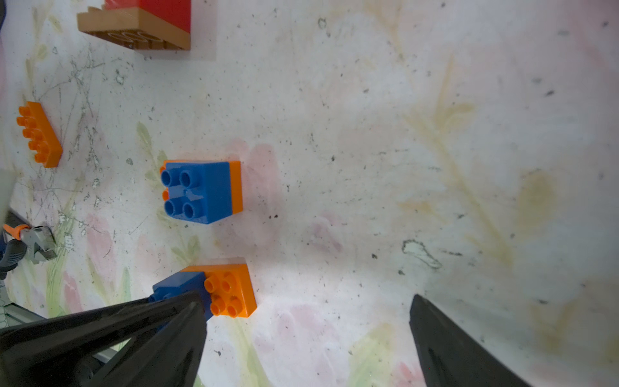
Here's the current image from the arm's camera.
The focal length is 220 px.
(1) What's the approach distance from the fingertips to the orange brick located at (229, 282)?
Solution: The approach depth from the fingertips to the orange brick located at (229, 282) is about 0.039 metres.
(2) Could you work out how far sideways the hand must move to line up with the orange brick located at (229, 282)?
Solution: The lateral move that lines the hand up with the orange brick located at (229, 282) is 0.052 metres to the left.
